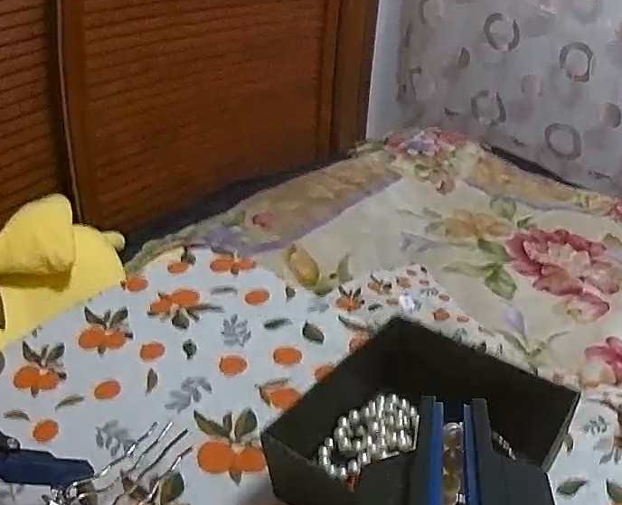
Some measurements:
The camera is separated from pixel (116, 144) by 98.9 cm.
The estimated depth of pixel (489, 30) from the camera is 198.7 cm.
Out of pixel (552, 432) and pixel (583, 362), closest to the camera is pixel (552, 432).
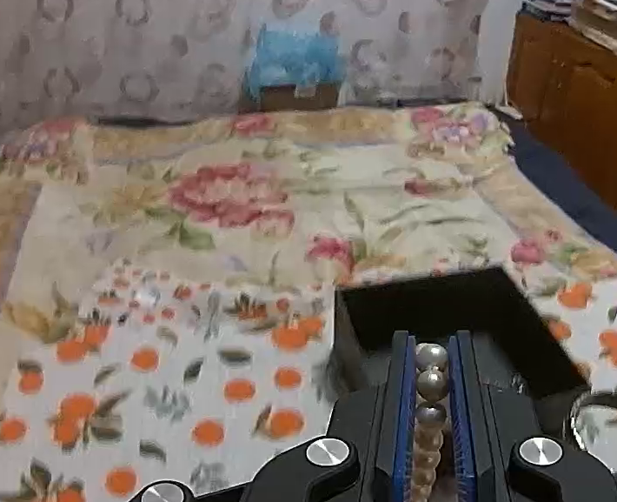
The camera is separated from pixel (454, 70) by 212.7 cm.
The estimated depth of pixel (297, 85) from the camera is 194.7 cm.
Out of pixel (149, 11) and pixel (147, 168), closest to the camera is pixel (147, 168).
